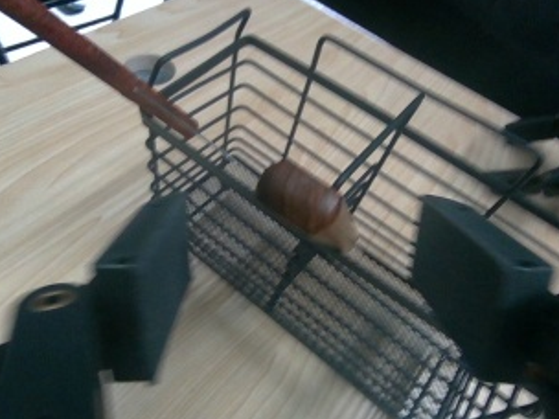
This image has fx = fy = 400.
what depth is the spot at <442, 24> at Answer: 1175mm
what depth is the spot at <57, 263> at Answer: 254mm
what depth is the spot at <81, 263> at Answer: 257mm
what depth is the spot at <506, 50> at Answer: 1107mm
